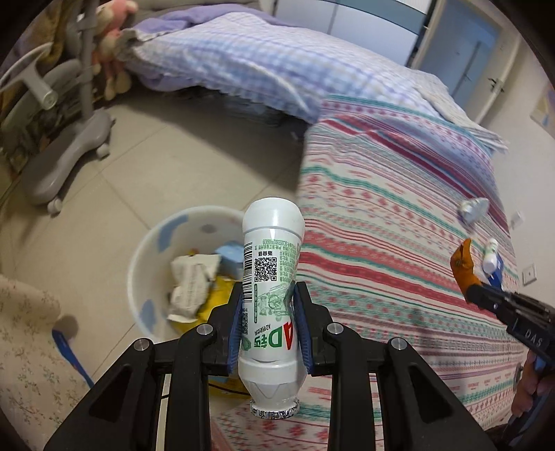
Which of the point at <174, 278> or the point at <93, 234> is the shorter distance from the camera? The point at <174, 278>.
Give the pixel coordinates of a checked quilt. <243, 59>
how far is it the white trash bin at <139, 264> to the point at <201, 156> Approx. 60.1 cm.
Report the point-to-point distance between the point at <404, 381> and the white drink bottle at <271, 274>. Approx. 7.1 cm.
Distance between the point at <364, 224> and the point at <412, 226> please Approx. 9.7 cm.
